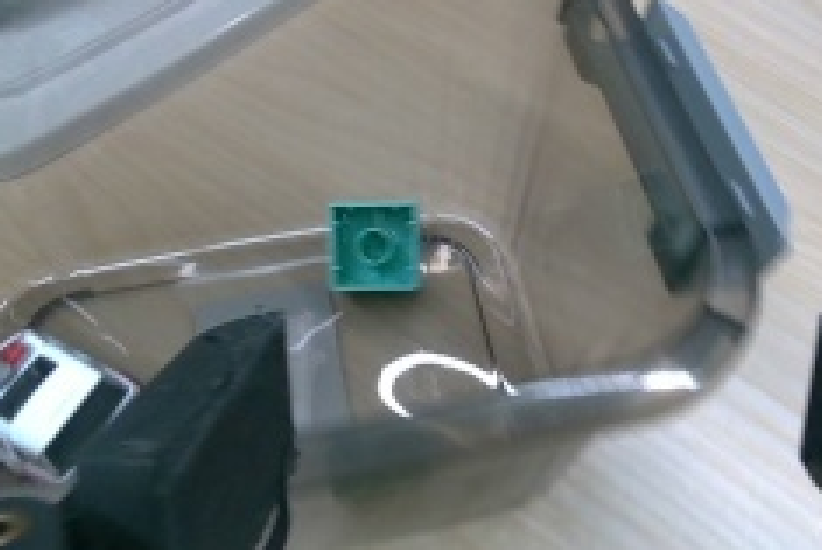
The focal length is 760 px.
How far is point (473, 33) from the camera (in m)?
0.249
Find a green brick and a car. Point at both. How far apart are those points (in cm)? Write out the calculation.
Green brick: at (376, 250), depth ≈ 27.9 cm
Car: at (36, 394), depth ≈ 22.3 cm
Difference in the image plane ≈ 10.4 cm
Depth difference = 27.9 - 22.3 = 5.6 cm
Straight-line distance = √(difference in the image plane² + depth difference²) = √(10.4² + 5.6²) = 11.8 cm
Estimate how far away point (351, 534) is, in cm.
24.9
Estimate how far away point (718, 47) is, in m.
0.383
